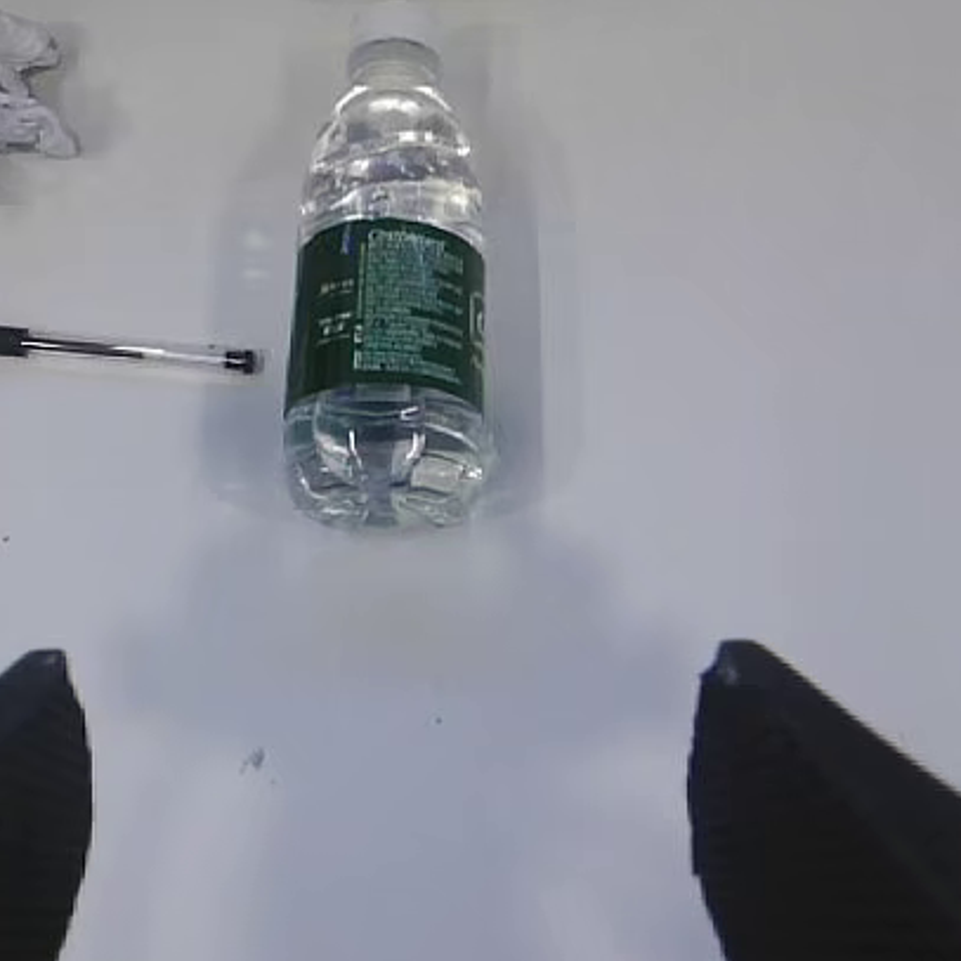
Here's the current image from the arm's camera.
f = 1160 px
Input: Measure how far the bottle at pixel (383, 421) is from the gripper's fingertips.
(A) 44 cm
(B) 21 cm
(C) 30 cm
(D) 14 cm
Output: B
